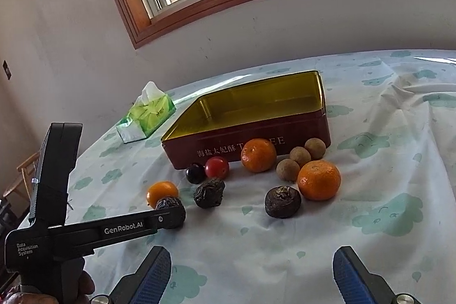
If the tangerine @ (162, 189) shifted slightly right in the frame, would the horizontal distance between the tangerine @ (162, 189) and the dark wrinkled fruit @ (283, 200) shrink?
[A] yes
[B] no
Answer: A
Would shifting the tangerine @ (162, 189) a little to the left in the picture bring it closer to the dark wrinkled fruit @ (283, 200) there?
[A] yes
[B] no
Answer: B
